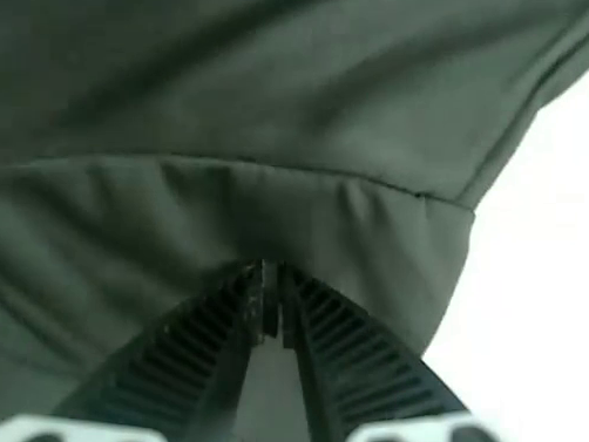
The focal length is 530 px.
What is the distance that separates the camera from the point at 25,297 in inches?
5.46

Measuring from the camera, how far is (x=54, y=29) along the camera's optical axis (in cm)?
12.5

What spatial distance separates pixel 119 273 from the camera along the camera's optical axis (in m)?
0.140

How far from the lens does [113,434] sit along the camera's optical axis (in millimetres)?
75

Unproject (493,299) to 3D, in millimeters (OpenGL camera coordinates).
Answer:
(53, -21, -141)

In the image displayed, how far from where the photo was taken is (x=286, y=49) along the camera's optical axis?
0.412 feet

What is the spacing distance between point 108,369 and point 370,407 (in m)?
0.045

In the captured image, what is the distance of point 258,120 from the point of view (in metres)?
0.129

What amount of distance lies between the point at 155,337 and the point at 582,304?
0.367 ft

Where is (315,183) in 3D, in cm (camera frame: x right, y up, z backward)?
(0.5, 0.9, -13.0)

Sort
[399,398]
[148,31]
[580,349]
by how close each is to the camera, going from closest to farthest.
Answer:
[399,398], [148,31], [580,349]

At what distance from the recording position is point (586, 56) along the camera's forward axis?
124mm

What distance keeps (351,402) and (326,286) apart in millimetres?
36

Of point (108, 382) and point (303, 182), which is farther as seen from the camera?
point (303, 182)

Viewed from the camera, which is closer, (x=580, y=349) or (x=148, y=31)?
(x=148, y=31)

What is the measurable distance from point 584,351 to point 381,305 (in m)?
0.059

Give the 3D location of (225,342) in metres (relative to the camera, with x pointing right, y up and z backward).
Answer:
(-0.013, -0.023, -0.103)

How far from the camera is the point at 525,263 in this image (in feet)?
0.458

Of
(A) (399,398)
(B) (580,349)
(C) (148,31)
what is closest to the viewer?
(A) (399,398)

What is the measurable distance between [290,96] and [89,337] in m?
0.082

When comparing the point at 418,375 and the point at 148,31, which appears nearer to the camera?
the point at 418,375

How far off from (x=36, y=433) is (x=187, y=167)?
7.2cm

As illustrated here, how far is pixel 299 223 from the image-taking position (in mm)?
134
